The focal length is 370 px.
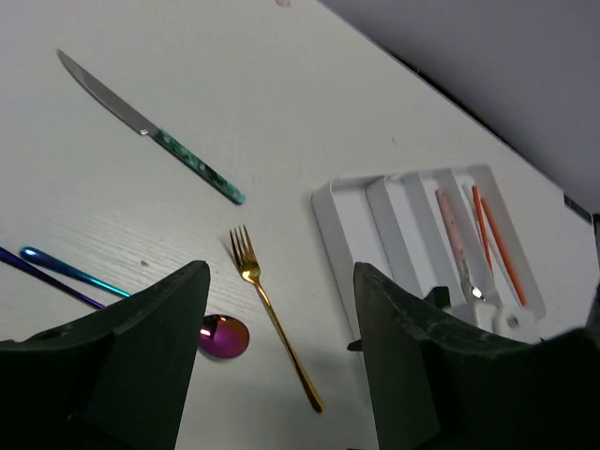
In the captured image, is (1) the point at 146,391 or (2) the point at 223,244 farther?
(2) the point at 223,244

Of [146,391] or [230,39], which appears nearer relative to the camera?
[146,391]

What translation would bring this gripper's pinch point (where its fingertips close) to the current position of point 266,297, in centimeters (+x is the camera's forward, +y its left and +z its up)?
(24.1, 2.3, -5.7)

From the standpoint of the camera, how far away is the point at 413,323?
8.3 cm

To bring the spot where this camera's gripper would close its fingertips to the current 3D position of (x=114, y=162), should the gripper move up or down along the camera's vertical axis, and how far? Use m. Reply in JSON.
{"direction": "up", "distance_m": 0.081}

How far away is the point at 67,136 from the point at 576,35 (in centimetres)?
71.0

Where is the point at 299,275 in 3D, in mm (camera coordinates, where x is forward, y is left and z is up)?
(421, -7, -53)

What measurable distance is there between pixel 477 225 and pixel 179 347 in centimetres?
60.3

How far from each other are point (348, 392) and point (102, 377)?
38.5 cm

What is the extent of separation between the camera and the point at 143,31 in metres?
0.414

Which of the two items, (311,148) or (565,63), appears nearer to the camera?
(311,148)

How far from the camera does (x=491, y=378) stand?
0.048 metres

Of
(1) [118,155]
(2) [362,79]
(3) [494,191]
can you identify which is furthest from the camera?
(3) [494,191]

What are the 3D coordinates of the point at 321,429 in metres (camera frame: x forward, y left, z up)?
(0.381, -0.029, -0.210)

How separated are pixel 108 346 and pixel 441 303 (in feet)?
0.756

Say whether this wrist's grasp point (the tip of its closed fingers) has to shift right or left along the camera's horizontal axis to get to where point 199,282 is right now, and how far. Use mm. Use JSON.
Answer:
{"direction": "left", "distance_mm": 30}

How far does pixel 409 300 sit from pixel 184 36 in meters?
0.452

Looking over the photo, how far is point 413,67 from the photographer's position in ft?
2.267

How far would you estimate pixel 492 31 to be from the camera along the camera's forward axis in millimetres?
587

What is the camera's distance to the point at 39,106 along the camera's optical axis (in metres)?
0.339

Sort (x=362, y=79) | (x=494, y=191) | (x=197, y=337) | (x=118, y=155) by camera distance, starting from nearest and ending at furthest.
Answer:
(x=197, y=337), (x=118, y=155), (x=362, y=79), (x=494, y=191)

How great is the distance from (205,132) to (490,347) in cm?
39.6

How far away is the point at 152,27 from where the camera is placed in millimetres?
421

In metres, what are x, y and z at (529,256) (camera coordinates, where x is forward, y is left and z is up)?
(0.664, -0.430, -0.051)

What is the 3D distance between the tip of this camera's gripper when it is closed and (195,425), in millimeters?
251

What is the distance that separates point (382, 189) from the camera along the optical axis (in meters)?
0.479

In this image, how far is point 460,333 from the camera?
7.7cm
